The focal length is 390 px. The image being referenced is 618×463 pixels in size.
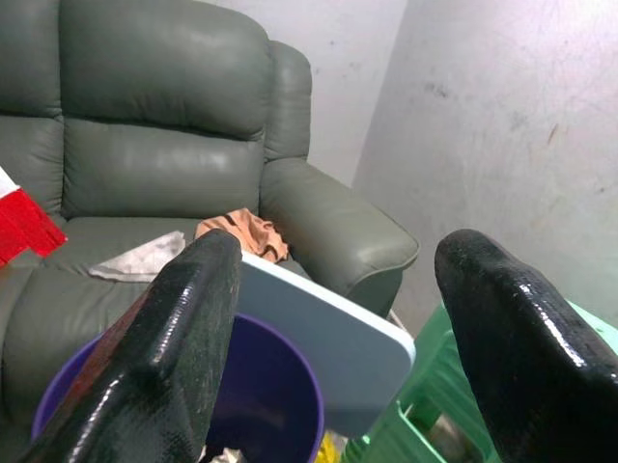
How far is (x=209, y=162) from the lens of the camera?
1105 mm

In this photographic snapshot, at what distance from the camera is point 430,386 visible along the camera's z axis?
784mm

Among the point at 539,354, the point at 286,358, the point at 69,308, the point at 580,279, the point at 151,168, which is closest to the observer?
the point at 539,354

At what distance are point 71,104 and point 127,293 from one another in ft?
1.824

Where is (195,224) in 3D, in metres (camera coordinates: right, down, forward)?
(-0.308, -0.008, 1.056)

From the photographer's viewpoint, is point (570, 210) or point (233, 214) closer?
point (570, 210)

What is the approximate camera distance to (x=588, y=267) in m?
0.844

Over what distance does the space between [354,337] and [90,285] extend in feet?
1.790

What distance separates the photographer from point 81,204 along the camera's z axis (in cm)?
99.6

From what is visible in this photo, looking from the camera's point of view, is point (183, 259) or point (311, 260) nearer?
point (183, 259)

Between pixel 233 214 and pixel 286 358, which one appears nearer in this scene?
pixel 286 358

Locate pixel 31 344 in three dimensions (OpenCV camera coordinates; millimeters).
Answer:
(-455, 193, 636)

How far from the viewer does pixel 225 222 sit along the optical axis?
3.342 ft

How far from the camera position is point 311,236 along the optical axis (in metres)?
0.950

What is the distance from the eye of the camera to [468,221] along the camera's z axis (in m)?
1.132

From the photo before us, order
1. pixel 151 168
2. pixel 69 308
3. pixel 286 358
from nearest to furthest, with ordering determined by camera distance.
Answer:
pixel 286 358, pixel 69 308, pixel 151 168

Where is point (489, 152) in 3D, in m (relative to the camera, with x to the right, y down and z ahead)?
(0.498, -0.206, 1.079)

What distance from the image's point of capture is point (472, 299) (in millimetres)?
81

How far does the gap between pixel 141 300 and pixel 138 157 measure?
106.8 centimetres

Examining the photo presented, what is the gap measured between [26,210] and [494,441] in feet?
1.243

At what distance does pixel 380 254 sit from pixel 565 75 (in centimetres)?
60.2

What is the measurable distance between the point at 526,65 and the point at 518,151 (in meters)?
0.221

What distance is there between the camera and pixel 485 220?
1.081 metres
